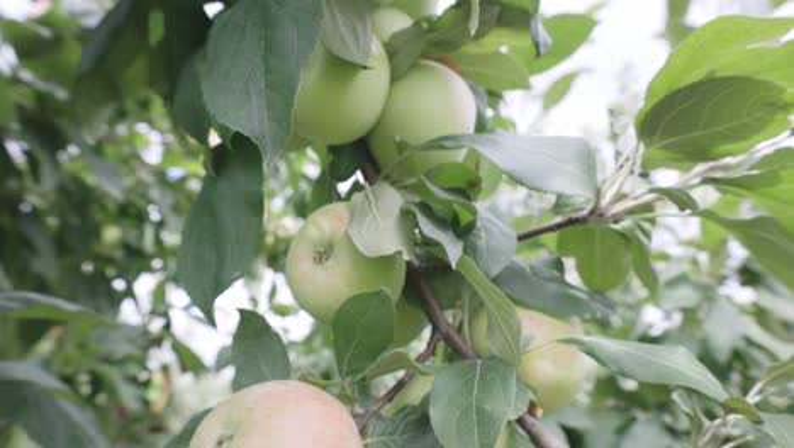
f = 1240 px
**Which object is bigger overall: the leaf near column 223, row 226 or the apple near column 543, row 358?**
The leaf.

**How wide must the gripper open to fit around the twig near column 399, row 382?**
0.5 centimeters.

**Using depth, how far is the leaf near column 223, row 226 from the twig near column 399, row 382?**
12.4 centimeters.

